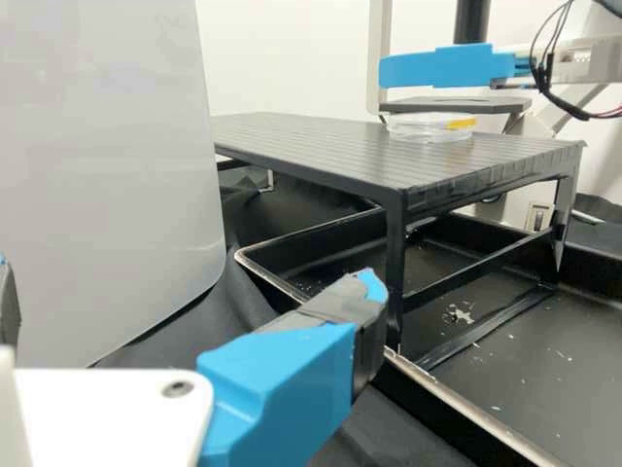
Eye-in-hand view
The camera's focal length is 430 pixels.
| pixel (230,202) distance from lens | 0.674 m |
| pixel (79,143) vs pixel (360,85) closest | pixel (79,143) |
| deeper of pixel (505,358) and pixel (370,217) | pixel (370,217) |
